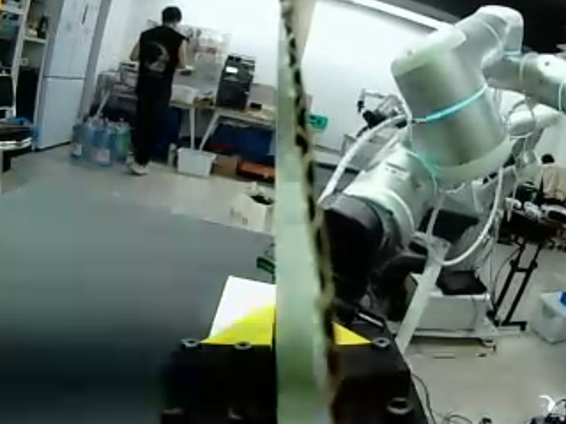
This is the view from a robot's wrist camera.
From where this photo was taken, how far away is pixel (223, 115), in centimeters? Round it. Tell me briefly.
Measured from the camera, pixel (223, 115) is 432cm away.
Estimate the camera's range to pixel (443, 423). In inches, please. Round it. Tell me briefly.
The range from the camera to pixel (443, 423) is 48in.
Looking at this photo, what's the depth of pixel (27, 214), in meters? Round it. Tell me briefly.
Pixel (27, 214) lies at roughly 0.52m from the camera.
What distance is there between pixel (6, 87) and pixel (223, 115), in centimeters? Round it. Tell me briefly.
The real-world distance between pixel (6, 87) and pixel (223, 115) is approximately 303cm.
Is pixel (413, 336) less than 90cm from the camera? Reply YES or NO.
NO
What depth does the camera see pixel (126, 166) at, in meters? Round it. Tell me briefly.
The z-distance from the camera to pixel (126, 166) is 3.66m.
